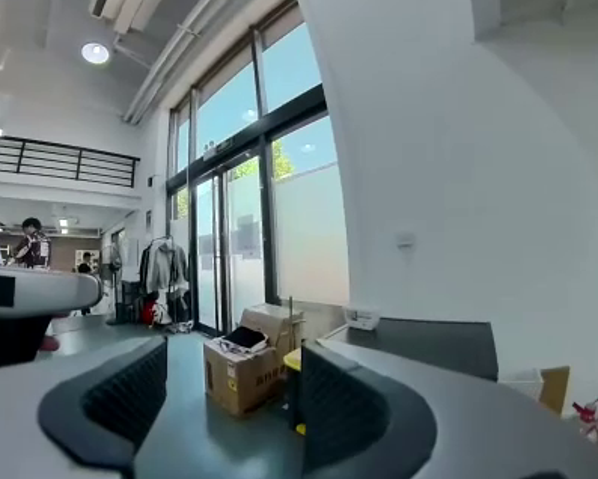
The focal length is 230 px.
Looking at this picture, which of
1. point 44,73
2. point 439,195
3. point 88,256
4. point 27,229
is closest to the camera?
point 439,195

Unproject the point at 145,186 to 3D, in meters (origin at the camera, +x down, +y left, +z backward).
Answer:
(-1.114, 3.088, -3.853)

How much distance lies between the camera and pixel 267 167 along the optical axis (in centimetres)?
241.3

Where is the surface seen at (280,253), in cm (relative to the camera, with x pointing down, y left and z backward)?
(14.5, 17.7, -230.5)

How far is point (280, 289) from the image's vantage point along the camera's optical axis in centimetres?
227.7

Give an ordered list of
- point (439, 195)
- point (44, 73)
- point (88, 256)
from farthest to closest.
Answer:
point (88, 256)
point (44, 73)
point (439, 195)

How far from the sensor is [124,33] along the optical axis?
7.537ft

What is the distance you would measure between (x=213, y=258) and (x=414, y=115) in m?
2.695

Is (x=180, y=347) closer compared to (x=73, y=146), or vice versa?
(x=180, y=347)

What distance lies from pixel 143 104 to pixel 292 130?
3.726m

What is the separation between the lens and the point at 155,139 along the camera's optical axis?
3685 millimetres

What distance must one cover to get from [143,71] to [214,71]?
1.805m

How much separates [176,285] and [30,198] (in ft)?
10.187

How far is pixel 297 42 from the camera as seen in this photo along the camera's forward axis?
2.195 metres

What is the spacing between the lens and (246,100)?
268.3 centimetres

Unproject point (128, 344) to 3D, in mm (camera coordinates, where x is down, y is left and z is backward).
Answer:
(42, 63, -67)

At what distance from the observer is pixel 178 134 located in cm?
386.3

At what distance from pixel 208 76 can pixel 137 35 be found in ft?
5.283

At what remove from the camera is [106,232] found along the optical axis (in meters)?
4.588

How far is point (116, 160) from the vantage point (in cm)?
360.7

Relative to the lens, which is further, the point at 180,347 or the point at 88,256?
the point at 88,256

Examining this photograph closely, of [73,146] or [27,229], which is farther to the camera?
[73,146]

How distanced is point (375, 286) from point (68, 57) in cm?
606.7
